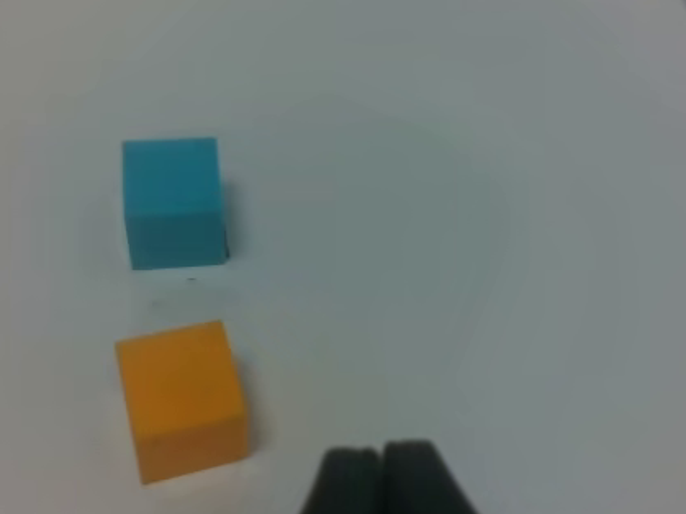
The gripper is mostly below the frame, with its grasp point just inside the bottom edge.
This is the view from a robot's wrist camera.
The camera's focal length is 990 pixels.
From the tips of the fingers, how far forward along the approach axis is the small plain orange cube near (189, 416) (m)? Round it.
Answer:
Roughly 0.20 metres ahead of the tips.
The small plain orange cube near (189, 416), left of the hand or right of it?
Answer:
Left, I think.
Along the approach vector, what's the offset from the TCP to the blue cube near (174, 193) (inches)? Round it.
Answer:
The blue cube near (174, 193) is 12 inches ahead.
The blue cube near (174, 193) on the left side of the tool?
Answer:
yes
